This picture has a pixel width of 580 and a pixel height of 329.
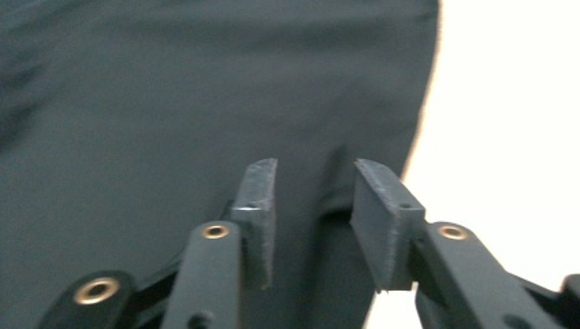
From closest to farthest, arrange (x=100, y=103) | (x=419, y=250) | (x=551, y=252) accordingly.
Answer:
1. (x=419, y=250)
2. (x=551, y=252)
3. (x=100, y=103)

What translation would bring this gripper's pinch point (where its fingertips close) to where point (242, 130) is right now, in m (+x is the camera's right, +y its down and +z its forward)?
(-0.039, -0.028, 0.082)

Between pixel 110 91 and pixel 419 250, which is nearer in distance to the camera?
pixel 419 250

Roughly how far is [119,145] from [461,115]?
22.1 cm

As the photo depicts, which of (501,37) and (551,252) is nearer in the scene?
(551,252)

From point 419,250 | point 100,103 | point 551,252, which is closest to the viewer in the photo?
point 419,250

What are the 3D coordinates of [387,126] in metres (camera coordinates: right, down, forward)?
(0.061, -0.023, 0.185)

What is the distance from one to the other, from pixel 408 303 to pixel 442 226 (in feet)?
0.237

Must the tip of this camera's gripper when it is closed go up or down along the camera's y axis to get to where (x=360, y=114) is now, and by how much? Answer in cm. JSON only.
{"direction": "up", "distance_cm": 3.8}

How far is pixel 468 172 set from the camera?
0.171m

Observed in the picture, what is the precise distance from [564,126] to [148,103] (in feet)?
0.885

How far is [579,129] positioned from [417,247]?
0.189 m

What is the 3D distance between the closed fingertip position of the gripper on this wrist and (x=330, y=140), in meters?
0.077

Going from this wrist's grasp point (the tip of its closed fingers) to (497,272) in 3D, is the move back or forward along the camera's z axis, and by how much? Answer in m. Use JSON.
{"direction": "back", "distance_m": 0.058}

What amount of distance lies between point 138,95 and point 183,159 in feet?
0.218

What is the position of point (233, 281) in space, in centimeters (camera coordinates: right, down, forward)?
(-1.0, 2.2, 5.5)

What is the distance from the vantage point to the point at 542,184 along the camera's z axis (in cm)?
16.4

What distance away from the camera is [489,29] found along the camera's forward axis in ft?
0.757

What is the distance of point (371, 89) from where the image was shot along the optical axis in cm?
20.0

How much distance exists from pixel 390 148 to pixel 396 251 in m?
0.115

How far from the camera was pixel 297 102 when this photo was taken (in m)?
0.200

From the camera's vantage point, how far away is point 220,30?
0.778 ft

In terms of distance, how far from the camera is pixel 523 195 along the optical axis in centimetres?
16.2

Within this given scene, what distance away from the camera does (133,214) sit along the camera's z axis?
169 mm

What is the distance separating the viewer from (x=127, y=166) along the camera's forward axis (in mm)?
183

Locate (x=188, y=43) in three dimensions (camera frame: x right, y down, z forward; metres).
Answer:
(-0.080, -0.096, 0.235)

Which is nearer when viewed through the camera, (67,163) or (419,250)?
(419,250)
